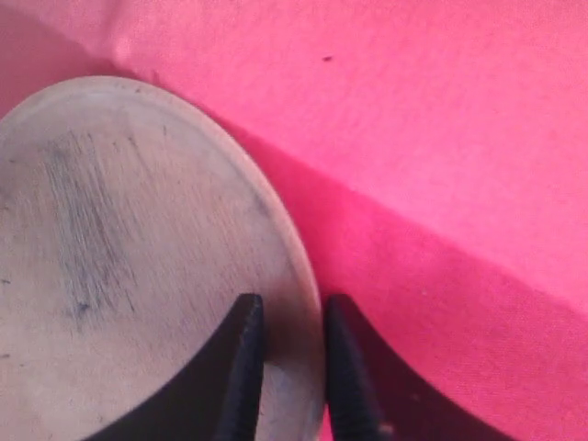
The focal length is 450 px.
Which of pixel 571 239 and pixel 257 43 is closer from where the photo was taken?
pixel 571 239

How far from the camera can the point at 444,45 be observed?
104 mm

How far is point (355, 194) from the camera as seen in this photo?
11.4 centimetres

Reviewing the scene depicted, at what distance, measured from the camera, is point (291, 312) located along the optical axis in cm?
10.4

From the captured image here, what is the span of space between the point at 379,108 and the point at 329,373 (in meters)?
0.062

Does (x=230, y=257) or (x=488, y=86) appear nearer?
(x=488, y=86)

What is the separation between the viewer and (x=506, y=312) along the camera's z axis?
10.5 centimetres

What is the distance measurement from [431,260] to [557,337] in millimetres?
31

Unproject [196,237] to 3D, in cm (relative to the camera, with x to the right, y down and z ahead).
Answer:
(-2.6, 1.0, 12.5)

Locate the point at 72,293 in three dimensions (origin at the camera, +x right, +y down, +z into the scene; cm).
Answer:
(-6.8, 2.8, 14.1)

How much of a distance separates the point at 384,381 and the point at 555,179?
0.192ft

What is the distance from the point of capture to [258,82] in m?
0.121

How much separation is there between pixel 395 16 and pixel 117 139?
0.081m

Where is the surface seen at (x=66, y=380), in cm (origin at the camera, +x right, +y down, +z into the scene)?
(-7.2, 5.7, 14.6)

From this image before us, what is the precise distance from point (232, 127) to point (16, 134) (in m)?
0.071

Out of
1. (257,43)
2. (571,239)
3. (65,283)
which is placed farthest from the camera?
(65,283)

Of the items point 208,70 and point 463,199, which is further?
point 208,70

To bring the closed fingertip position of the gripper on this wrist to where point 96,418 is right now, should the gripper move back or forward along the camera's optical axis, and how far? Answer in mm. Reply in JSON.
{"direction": "forward", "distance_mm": 24}

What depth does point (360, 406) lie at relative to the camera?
0.069 metres

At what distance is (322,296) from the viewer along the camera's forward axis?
120mm

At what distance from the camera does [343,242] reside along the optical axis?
117mm

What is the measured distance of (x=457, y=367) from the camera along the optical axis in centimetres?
11.0

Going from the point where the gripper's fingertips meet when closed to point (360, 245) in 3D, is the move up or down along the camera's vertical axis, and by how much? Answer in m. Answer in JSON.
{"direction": "up", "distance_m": 0.023}

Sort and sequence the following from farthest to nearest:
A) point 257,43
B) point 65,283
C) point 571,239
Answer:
point 65,283 > point 257,43 > point 571,239

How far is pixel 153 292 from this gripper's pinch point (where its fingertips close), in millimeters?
44

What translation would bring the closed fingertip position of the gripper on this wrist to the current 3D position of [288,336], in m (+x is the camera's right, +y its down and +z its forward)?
(-0.002, -0.006, -0.027)

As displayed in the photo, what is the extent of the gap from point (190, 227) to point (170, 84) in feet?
0.138
